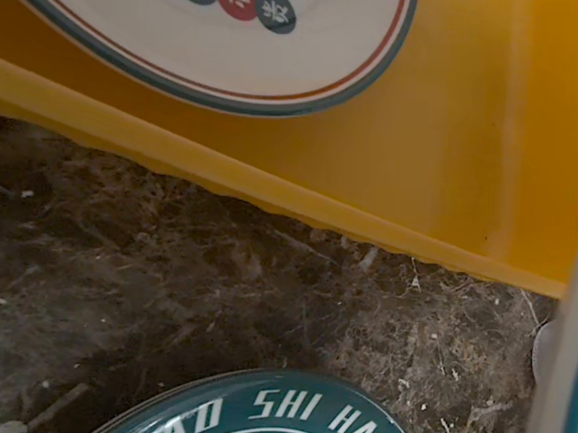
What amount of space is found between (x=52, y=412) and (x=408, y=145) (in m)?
0.192

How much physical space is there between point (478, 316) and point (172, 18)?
0.220 metres

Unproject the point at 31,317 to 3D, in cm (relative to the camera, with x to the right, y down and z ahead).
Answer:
(-7.6, 3.1, 23.3)

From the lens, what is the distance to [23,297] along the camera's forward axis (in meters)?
0.232

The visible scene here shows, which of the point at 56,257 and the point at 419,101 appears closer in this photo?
the point at 56,257

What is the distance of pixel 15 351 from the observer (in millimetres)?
230

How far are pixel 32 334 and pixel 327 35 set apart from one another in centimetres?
15.5

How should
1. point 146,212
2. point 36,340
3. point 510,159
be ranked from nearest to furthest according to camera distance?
point 36,340
point 146,212
point 510,159

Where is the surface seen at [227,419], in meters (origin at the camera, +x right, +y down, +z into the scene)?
(-0.019, 0.069, 0.236)

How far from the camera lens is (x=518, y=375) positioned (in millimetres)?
369

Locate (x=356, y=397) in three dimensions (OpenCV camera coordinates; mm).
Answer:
(29, 72, 258)

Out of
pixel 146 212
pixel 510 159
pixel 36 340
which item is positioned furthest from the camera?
pixel 510 159

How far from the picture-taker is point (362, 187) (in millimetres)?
303

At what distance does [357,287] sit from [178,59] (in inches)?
4.95

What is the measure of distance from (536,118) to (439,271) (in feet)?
0.406

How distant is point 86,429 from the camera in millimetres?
237

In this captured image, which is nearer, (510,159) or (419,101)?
(419,101)

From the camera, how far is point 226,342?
10.46 inches

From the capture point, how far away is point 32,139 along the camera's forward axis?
0.780 feet

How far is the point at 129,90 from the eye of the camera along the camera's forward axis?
0.819 ft

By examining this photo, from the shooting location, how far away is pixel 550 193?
34.8 centimetres

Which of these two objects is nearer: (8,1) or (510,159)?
(8,1)

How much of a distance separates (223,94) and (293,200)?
61 millimetres
